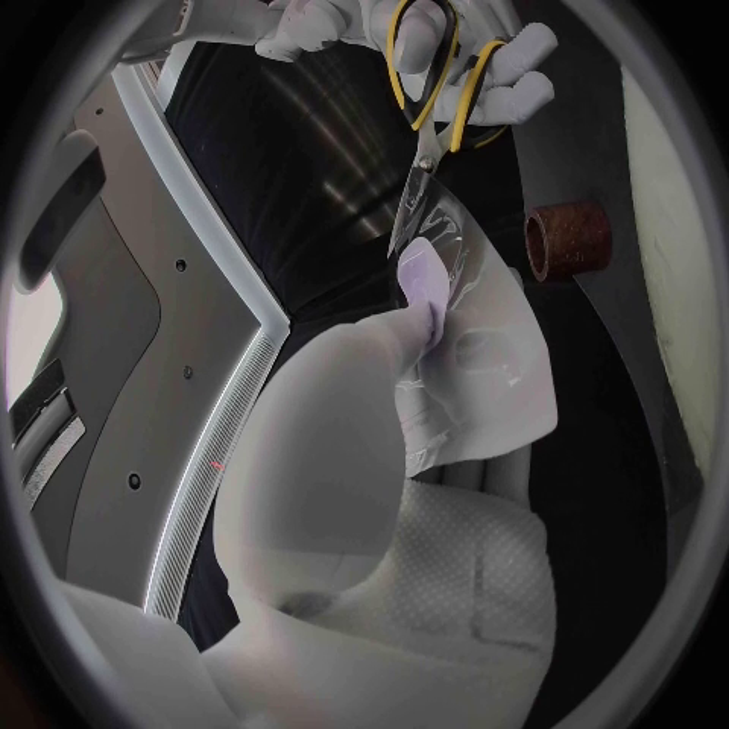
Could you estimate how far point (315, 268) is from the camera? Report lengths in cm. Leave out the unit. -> 123.7
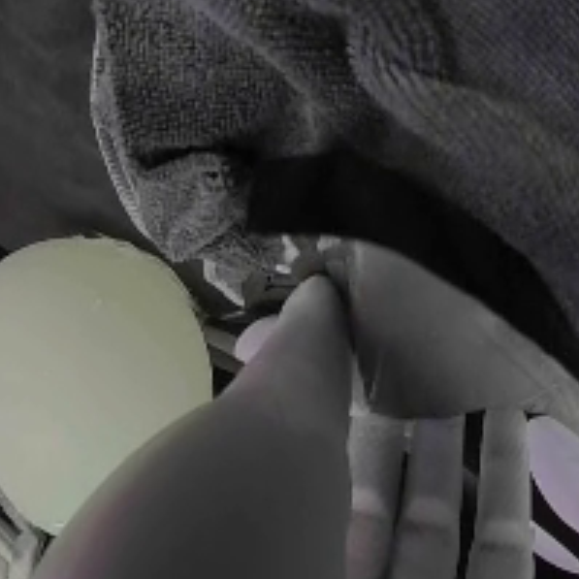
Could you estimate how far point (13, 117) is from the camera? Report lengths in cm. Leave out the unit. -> 15.4
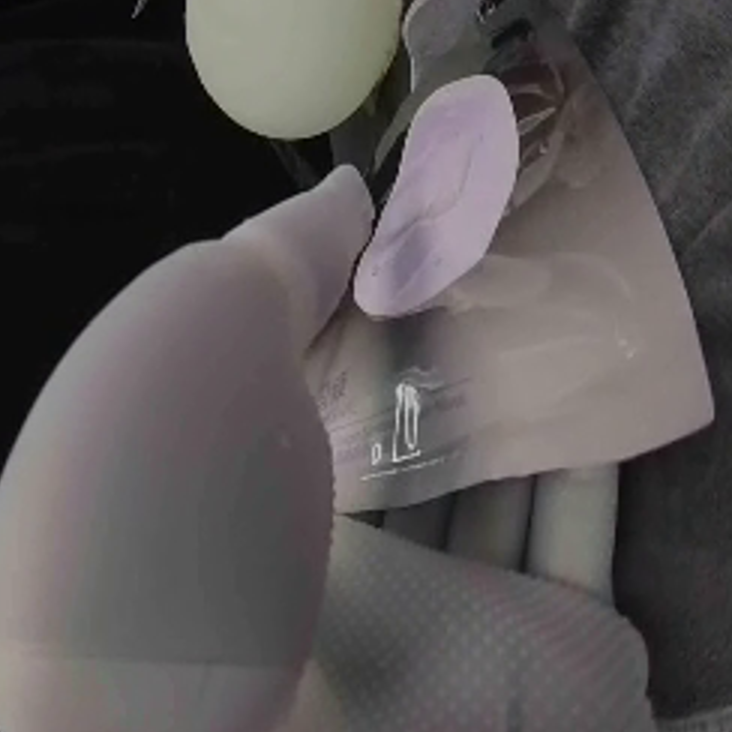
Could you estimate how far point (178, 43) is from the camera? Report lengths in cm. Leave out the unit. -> 87.2
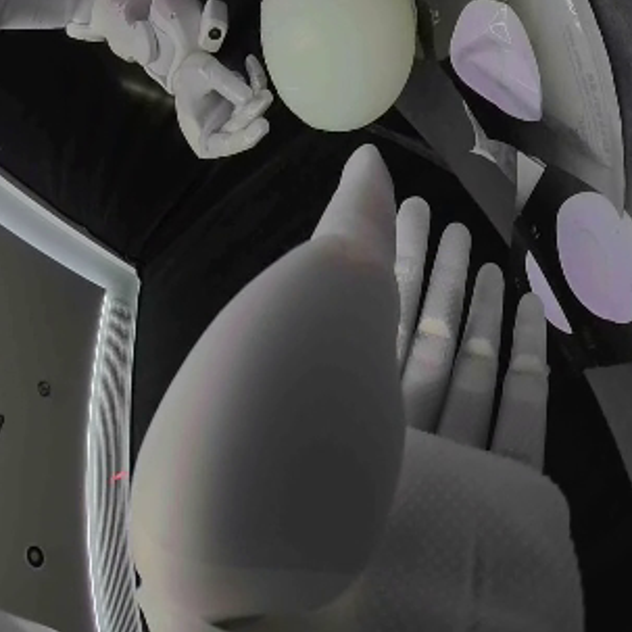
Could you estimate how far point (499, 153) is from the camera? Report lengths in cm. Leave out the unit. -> 20.9
